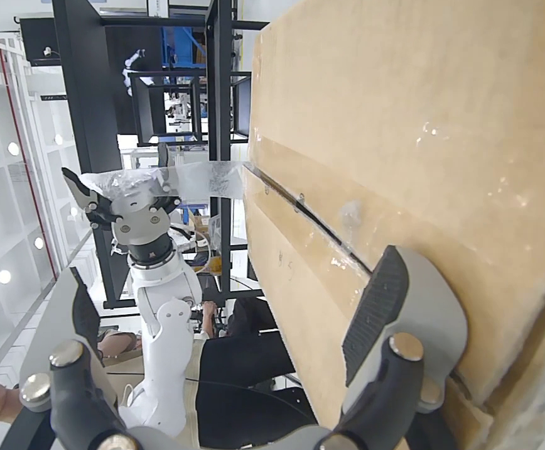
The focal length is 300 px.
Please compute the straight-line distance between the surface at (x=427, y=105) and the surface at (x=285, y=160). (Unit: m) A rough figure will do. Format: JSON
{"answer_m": 0.12}
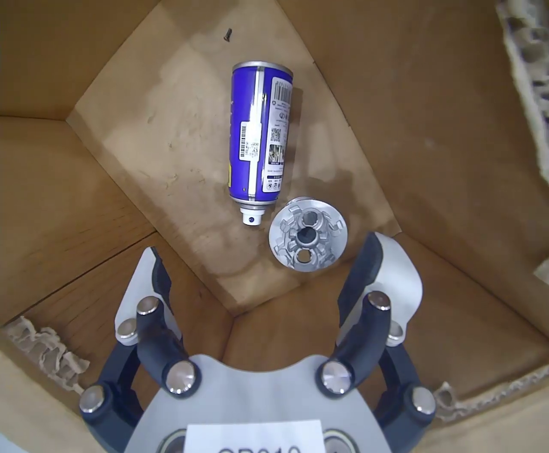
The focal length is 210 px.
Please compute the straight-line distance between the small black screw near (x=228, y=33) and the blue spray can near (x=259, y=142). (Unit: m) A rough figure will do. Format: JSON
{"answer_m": 0.10}
